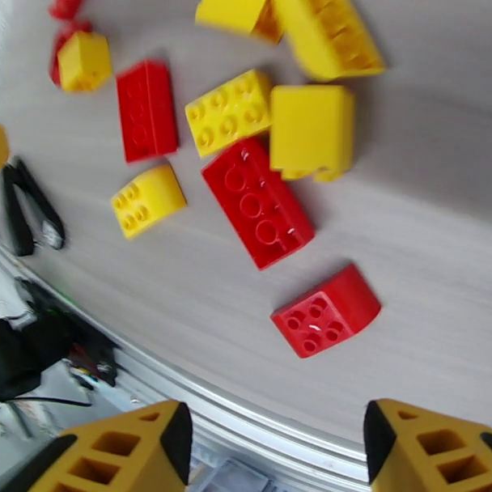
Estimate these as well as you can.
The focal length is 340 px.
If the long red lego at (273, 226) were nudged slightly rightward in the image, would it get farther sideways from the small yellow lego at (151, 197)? yes
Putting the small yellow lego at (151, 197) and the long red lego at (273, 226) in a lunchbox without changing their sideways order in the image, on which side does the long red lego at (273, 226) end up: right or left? right
